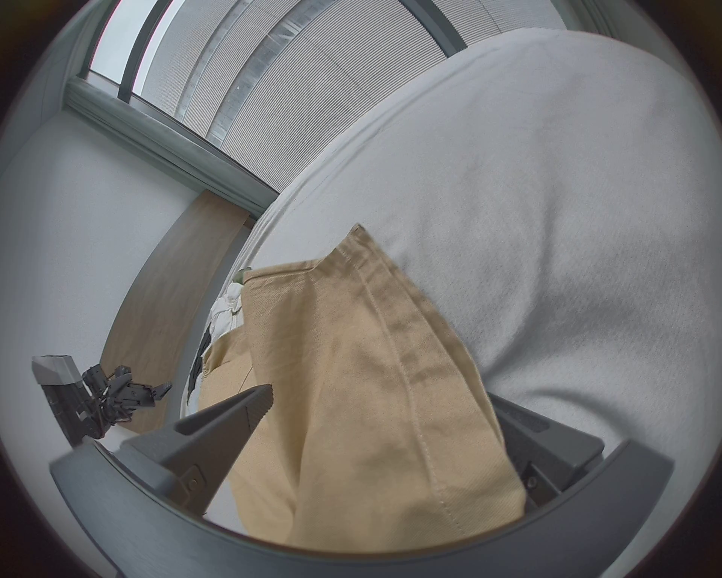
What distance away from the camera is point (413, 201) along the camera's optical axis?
5.75 inches

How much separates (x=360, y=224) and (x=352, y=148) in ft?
1.104

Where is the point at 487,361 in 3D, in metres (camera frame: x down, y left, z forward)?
(0.028, -0.049, 0.065)

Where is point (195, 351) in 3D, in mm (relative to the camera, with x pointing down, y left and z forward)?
(312, 845, 791)

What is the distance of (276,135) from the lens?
0.927 m

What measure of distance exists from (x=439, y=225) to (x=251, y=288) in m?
0.156

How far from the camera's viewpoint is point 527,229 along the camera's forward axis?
0.072 meters

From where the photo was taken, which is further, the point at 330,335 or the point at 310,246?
the point at 310,246

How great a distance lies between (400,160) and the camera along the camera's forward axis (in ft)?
0.658

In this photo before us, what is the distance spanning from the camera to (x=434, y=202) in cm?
12.8

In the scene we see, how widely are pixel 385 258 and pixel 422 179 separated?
8.5 centimetres

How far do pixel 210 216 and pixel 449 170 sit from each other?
4.825ft

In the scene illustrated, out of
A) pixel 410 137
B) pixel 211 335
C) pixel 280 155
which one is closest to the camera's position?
pixel 410 137

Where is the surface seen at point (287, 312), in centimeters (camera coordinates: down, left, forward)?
(1.8, 5.8, 14.8)

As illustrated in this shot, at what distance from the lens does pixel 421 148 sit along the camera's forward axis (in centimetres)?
18.0

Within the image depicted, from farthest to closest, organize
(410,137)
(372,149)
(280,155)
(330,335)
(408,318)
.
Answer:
(280,155) → (372,149) → (410,137) → (330,335) → (408,318)

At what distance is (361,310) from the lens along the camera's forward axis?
0.124 m

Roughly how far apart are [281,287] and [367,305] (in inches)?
3.24

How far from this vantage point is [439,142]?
0.537 ft

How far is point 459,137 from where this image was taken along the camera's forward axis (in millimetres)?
143

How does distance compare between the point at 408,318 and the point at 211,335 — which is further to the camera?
the point at 211,335

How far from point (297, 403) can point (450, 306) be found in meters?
0.110

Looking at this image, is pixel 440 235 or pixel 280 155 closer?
pixel 440 235
